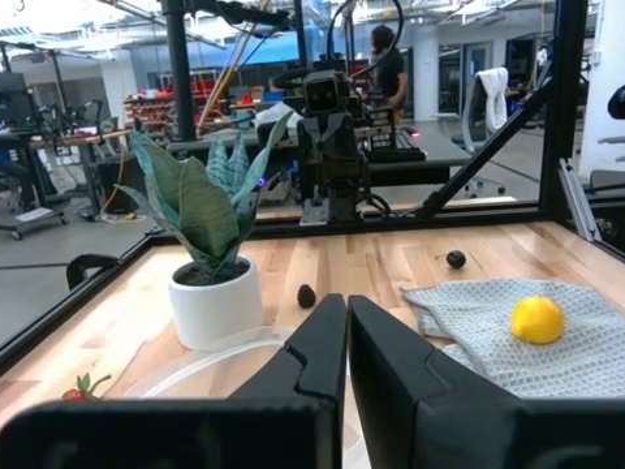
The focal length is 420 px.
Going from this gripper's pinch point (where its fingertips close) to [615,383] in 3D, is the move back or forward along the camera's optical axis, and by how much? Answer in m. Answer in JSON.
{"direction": "forward", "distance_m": 0.209}

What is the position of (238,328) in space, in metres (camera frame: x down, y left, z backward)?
(0.092, 0.072, -0.409)

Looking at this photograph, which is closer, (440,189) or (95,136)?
(440,189)

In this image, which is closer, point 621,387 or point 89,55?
point 621,387

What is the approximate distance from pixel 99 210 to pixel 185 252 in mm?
3579

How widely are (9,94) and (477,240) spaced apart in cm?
445.9

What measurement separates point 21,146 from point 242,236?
3.915 metres

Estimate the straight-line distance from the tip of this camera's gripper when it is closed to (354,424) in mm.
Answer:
215

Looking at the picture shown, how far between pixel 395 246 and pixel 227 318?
1.108ft

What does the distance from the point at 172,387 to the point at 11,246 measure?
366.4 centimetres

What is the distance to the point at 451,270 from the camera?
56.4 cm

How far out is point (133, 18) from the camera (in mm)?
4426

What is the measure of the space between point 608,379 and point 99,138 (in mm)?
4089

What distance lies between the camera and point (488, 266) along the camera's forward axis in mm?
568

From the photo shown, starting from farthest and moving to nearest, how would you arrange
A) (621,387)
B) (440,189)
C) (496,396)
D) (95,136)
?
(95,136) > (440,189) > (621,387) > (496,396)

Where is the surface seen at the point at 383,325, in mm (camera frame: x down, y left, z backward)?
(18, -14, -84)

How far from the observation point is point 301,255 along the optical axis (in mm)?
654

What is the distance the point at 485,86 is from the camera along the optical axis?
3298 mm

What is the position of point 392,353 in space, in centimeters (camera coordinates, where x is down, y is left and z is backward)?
(2.0, -1.4, -7.2)

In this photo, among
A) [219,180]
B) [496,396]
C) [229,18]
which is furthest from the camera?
[229,18]

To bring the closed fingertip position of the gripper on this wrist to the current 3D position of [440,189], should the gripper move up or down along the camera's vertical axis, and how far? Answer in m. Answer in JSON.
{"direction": "up", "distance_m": 0.097}

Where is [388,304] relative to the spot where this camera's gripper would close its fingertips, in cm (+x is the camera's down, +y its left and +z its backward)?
(6.1, -8.0, -38.5)

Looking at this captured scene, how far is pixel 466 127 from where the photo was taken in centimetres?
336.5

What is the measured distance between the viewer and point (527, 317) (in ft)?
1.240

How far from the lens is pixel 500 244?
0.632 metres

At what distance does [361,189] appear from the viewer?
29.21 inches

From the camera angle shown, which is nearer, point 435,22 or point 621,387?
point 621,387
